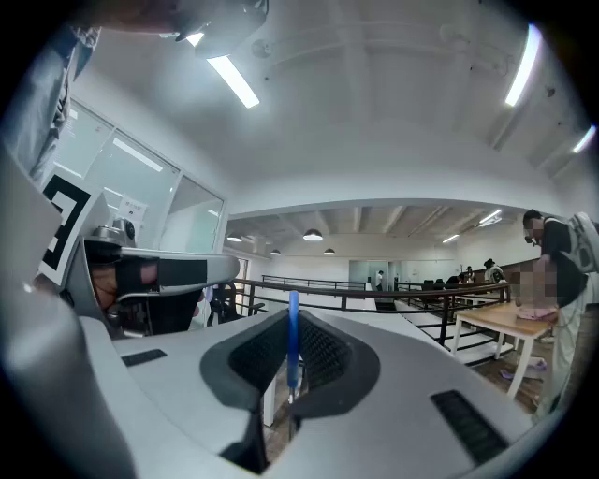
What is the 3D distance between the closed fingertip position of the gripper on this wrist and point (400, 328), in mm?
1272

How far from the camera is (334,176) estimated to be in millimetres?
2052

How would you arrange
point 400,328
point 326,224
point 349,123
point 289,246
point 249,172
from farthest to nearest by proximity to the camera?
point 289,246, point 326,224, point 249,172, point 349,123, point 400,328

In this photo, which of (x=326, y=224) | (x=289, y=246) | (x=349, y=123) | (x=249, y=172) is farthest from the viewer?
(x=289, y=246)

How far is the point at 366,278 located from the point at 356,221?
3253mm

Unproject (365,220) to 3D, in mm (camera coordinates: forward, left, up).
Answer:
(5733, -2930, 900)

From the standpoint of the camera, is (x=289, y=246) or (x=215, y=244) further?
(x=289, y=246)

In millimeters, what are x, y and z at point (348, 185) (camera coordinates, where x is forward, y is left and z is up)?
(1920, -743, 812)

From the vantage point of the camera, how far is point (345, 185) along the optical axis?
6.353ft

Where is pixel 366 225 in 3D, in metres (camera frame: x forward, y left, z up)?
(6.217, -3.218, 0.711)

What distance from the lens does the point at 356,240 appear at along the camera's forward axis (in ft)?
23.55

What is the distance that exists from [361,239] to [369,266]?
1.52 m

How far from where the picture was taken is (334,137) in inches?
88.69

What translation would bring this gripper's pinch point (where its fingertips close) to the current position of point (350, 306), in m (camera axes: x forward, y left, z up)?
(6.311, -2.626, -3.209)

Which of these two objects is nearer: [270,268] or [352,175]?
[352,175]

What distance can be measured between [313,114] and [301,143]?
1.963 ft

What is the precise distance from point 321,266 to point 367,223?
10.677ft

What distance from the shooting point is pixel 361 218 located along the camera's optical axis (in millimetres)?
5586

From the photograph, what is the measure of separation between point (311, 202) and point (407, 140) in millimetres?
2048

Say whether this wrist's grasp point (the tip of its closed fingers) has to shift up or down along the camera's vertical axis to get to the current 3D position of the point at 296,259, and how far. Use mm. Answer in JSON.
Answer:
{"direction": "down", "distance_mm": 1015}

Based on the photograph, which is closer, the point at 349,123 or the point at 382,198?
the point at 382,198

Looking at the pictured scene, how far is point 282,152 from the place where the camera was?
8.575 ft

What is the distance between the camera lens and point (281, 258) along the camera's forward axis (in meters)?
8.30

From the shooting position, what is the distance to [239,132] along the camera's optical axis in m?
2.28

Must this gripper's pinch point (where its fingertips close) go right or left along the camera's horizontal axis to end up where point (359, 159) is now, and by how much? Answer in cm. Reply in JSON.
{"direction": "right", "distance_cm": 100.3}

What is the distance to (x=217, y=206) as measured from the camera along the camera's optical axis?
240.3cm

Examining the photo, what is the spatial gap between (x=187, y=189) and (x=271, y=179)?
1474 mm
